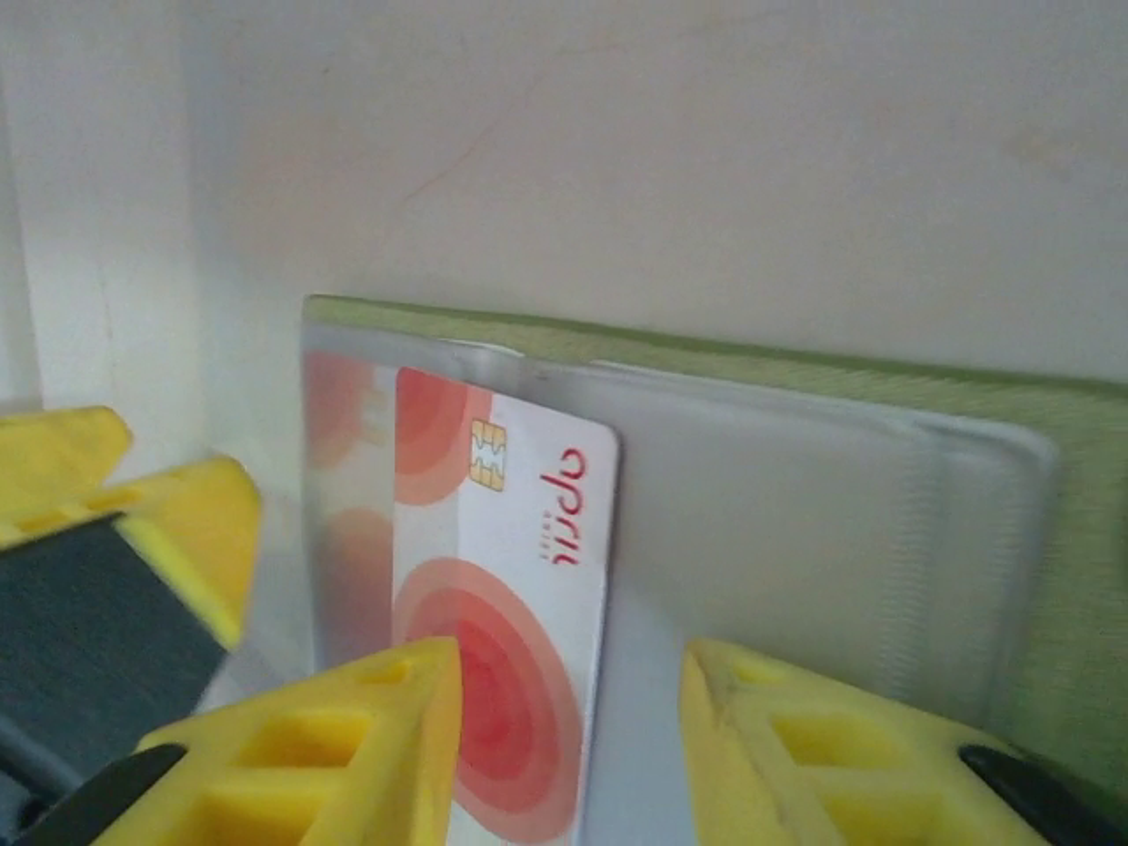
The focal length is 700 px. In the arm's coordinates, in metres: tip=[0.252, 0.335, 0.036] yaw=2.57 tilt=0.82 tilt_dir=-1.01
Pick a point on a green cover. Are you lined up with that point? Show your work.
Green cover: at (1070, 686)
Where the gripper would land if it went straight down: (648, 630)
Gap right in the image ≈ 0.052 m
Gap up in the image ≈ 0.008 m, ignoring height (the point only appears below the landing spot because of the viewpoint)
Image right, in the arm's axes = (cos(yaw), sin(yaw)) = (cos(2.57), sin(2.57)) = (-0.841, 0.541)
Image up, in the arm's axes = (-sin(yaw), cos(yaw)) = (-0.541, -0.841)
Move = gap right × image right + gap up × image up = 0.052 × (-0.841, 0.541) + 0.008 × (-0.541, -0.841) = (-0.048, 0.021) m
New position = tip + move = (0.252, 0.335) + (-0.048, 0.021) = (0.204, 0.356) m
Distance to move = √((-0.048)² + 0.021²) = 0.052 m
Lined up (within 0.02 m)? 0.052 ≥ 0.02, so no
